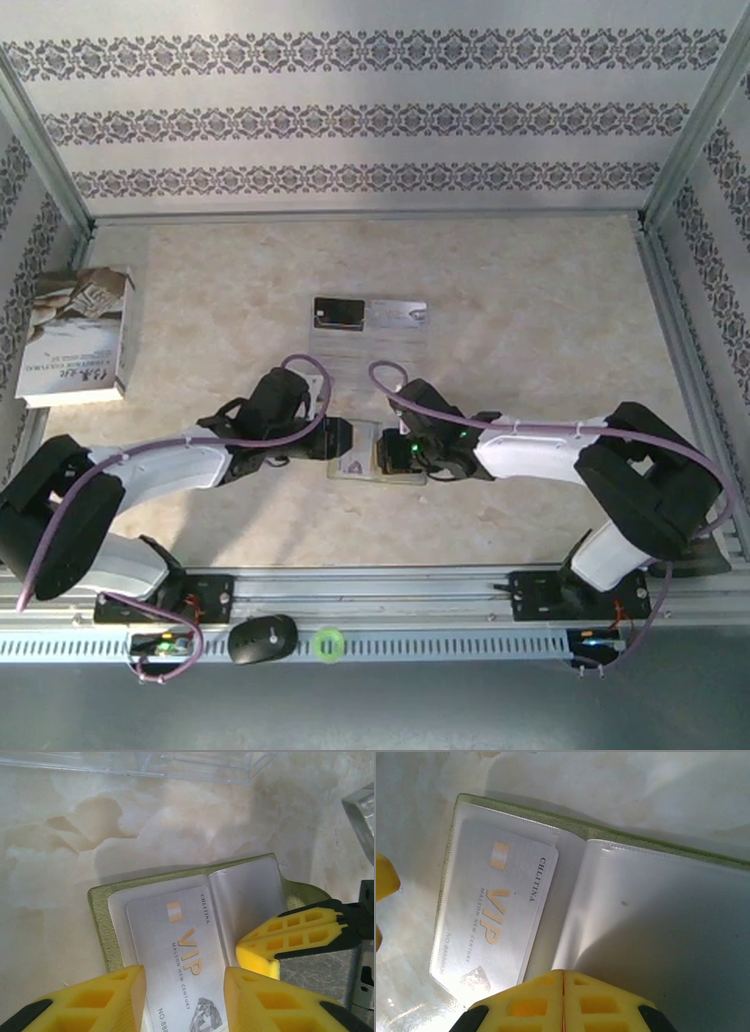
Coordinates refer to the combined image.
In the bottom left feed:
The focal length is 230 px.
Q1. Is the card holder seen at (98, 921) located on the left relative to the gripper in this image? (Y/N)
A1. Y

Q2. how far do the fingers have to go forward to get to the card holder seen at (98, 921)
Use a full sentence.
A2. For the fingertips to be even with the card holder seen at (98, 921), the arm must advance 3.2 cm.

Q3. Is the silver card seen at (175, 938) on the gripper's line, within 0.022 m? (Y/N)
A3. Y

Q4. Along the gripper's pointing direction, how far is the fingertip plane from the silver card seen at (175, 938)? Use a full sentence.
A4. Along where the gripper points, the separation between its tips and the silver card seen at (175, 938) is 3.9 cm.

